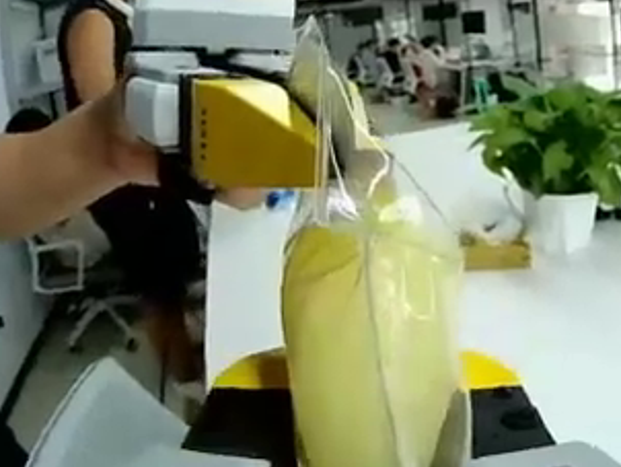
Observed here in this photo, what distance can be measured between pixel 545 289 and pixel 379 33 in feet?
18.11

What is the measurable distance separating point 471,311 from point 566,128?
32.9 centimetres

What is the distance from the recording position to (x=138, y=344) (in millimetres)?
1978

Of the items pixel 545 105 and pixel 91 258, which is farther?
pixel 91 258

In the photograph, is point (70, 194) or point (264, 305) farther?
point (264, 305)

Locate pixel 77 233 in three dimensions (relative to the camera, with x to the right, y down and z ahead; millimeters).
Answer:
(-1077, 42, 1807)

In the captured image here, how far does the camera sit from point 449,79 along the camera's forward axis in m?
5.18

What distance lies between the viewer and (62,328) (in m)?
2.13

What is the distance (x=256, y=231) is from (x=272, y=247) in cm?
12.1

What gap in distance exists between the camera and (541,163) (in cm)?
63.6

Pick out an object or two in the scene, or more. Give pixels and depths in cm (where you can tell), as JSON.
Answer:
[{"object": "yellow silicone block", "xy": [360, 307]}, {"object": "potted green plant", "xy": [570, 153], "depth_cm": 59.5}, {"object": "clear plastic bag", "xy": [375, 194]}]

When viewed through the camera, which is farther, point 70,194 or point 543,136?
point 543,136

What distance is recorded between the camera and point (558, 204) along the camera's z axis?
2.138 feet

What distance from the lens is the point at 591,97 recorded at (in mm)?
575

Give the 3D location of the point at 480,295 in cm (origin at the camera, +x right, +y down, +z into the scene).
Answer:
(27.2, 10.8, 67.0)

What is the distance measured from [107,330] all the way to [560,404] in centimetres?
218.4

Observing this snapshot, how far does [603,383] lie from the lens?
425 millimetres

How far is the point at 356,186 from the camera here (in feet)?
0.26
